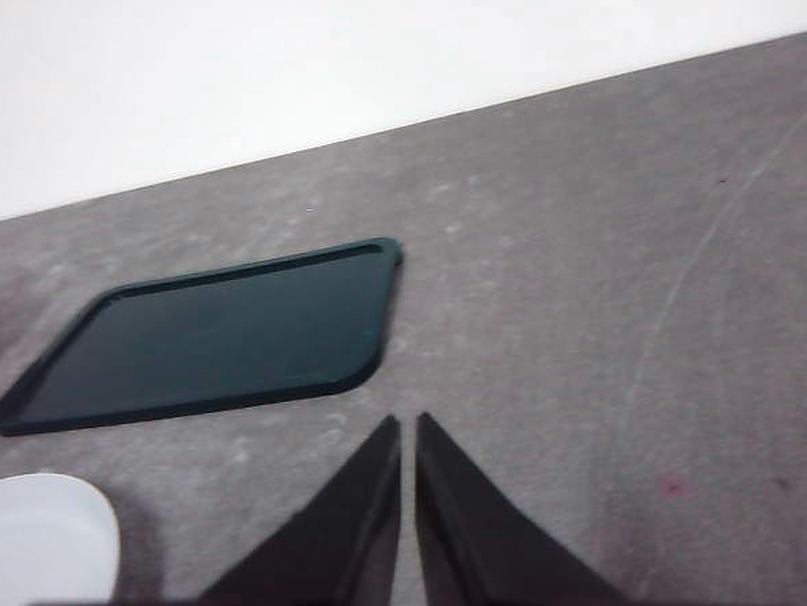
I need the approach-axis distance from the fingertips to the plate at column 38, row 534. It's 5.2 inches.
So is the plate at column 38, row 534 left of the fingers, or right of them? Left!
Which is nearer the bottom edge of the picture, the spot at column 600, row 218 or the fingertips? The fingertips are closer to the bottom edge than the spot at column 600, row 218.
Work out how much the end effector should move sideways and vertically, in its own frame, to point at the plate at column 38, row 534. The gripper should go 7.1 inches to the left and 5.9 inches down.
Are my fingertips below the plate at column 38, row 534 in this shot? No.
